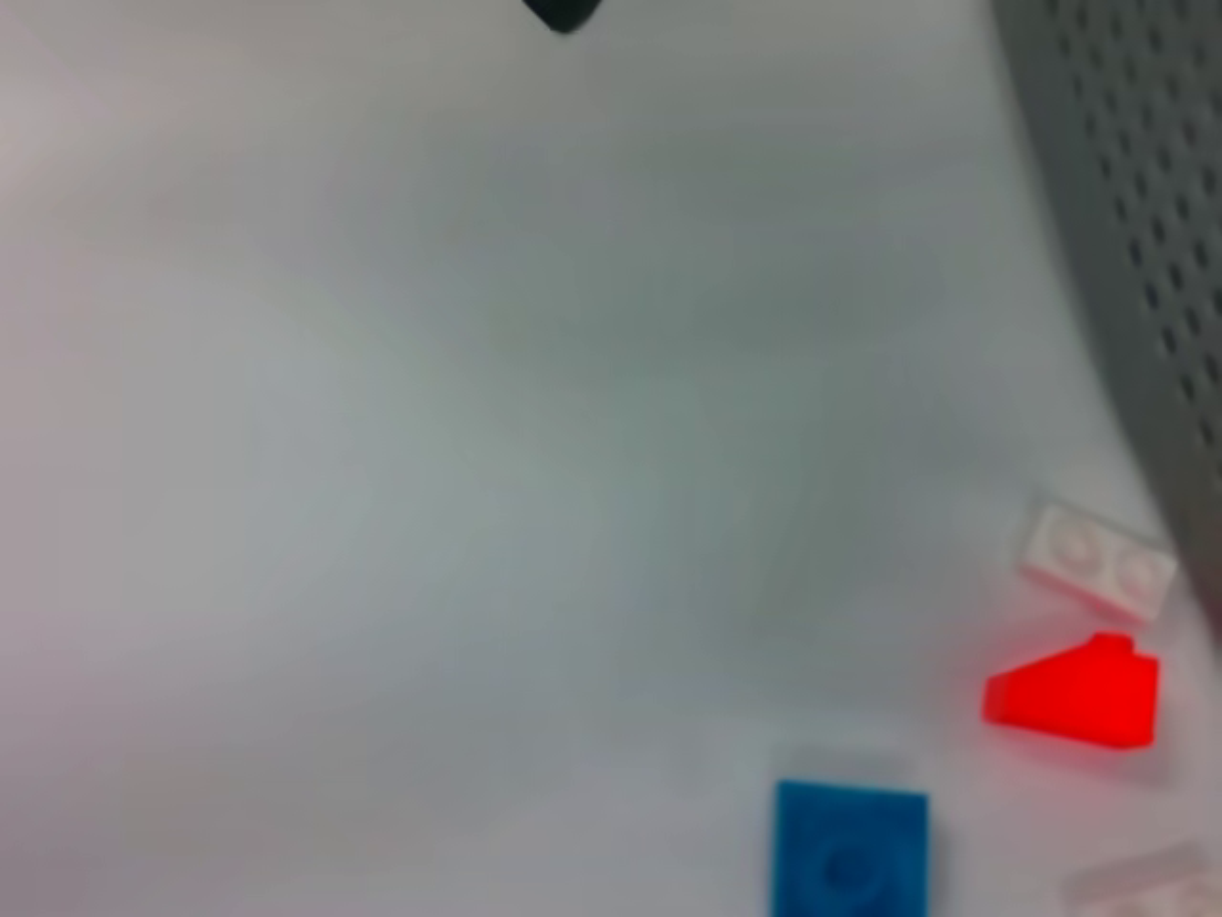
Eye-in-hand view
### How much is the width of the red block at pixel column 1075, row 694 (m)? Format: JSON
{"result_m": 0.020}

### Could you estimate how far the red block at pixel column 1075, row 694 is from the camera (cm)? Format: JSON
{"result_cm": 25.9}

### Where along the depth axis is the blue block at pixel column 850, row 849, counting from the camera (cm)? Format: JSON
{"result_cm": 25.6}

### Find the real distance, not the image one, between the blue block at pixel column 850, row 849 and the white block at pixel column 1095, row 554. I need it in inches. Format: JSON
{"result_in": 3.6}

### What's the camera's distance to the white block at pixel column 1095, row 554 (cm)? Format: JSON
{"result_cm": 27.8}

